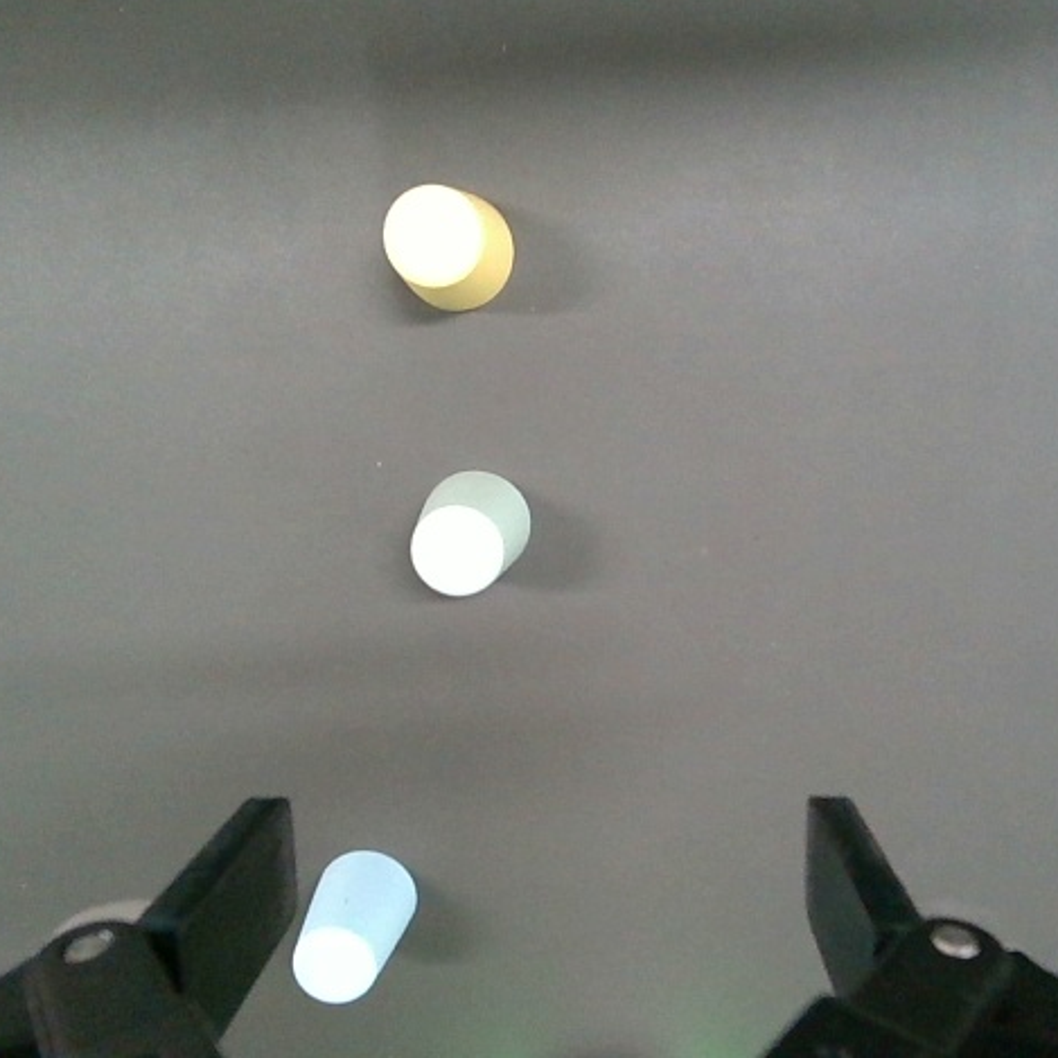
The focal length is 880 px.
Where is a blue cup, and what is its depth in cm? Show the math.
Location: (353, 928)
Edge pixels: (311, 907), (395, 949)
Apparent size = sqrt((395 - 311)^2 + (949 - 907)^2) = 94 px
Actual size: about 6.6 cm
Distance = focal length * actual size / apparent size = 880 * 6.6 / 94 = 61.8 cm
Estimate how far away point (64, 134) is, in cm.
56.3
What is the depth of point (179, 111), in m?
0.559
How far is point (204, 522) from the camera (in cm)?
61.0
